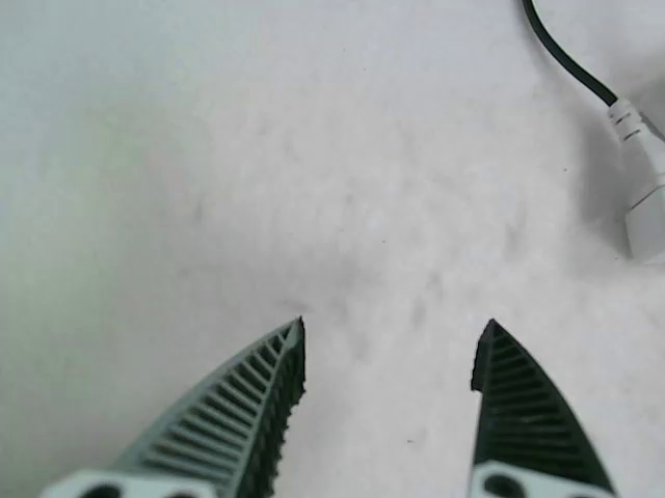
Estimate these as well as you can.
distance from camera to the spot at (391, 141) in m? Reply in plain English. The picture puts the spot at (391, 141) at a depth of 0.191 m.
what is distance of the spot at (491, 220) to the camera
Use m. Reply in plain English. The spot at (491, 220) appears at a camera distance of 0.179 m.
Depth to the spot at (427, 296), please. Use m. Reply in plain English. The camera is separated from the spot at (427, 296) by 0.176 m.
